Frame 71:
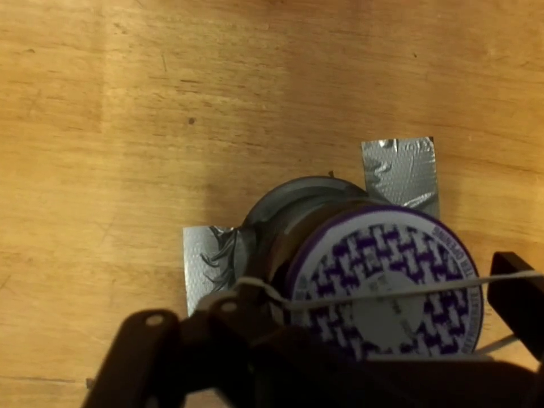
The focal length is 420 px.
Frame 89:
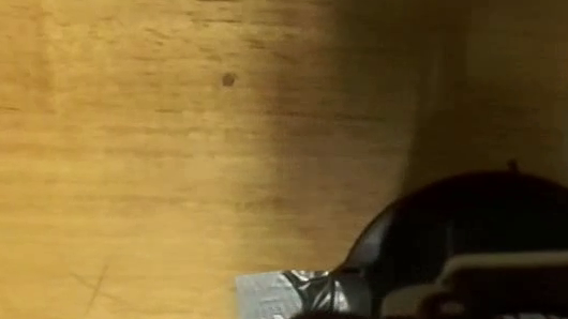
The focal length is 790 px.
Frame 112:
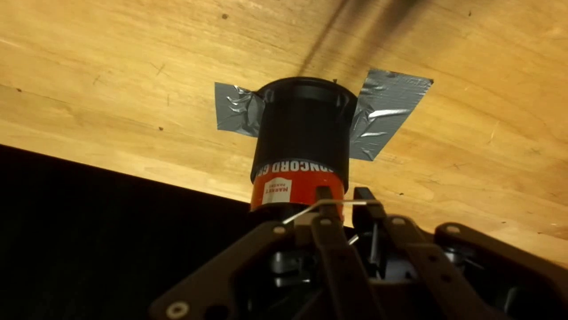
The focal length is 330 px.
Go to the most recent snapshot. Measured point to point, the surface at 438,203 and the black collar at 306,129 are 266 millimeters apart.
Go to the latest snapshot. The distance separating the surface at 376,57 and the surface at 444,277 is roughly 175 millimeters.
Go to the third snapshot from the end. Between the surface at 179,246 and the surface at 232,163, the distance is 61 millimeters.
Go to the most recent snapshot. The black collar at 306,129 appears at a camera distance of 243 millimeters.
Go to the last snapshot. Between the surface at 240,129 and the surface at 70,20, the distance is 157 millimeters.
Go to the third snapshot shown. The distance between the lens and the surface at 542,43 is 201 millimeters.
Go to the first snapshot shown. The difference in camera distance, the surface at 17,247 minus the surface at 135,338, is 156 millimeters.
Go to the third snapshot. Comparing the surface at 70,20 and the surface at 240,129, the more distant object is the surface at 240,129.
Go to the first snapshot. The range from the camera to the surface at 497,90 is 267 millimeters.
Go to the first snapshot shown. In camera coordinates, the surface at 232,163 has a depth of 261 millimeters.
